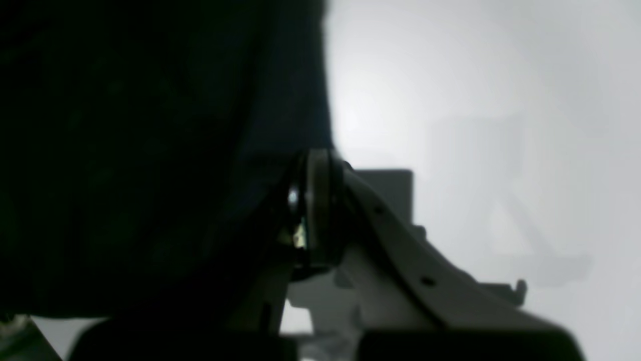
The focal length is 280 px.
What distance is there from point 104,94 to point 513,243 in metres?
0.250

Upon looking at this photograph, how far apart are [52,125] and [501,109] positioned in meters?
0.266

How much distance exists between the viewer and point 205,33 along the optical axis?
15.3 centimetres

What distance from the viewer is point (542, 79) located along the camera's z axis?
138 mm

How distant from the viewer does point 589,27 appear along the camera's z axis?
0.131 meters

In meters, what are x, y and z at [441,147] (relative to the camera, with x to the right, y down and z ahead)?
(0.065, -0.018, 0.148)

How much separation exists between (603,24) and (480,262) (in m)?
0.132

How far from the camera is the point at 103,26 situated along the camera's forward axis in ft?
0.528

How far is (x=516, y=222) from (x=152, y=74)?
221 millimetres

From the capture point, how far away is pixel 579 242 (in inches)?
5.59

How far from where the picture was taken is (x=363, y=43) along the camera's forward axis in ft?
0.490

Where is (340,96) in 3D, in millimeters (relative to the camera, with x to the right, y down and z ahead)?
(10, -47, 153)

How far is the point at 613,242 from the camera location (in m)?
0.139

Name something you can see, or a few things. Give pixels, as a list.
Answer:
- cloth [149,150]

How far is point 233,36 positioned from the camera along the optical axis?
0.151 meters
